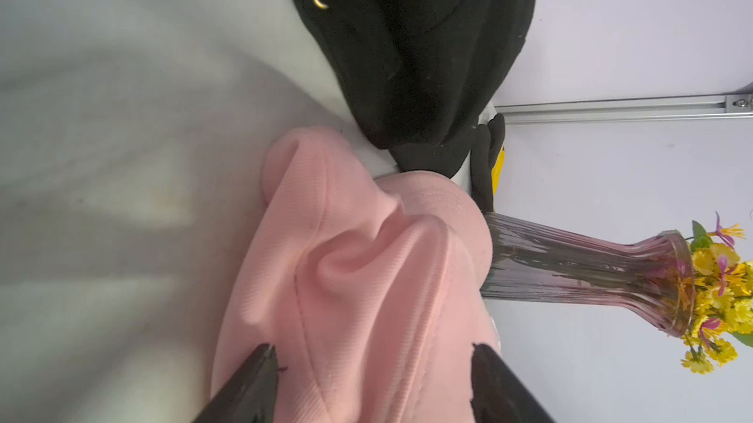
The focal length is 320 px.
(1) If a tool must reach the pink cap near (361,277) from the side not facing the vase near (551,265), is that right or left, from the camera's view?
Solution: Left
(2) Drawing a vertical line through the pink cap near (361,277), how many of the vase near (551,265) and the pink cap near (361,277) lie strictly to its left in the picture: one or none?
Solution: None
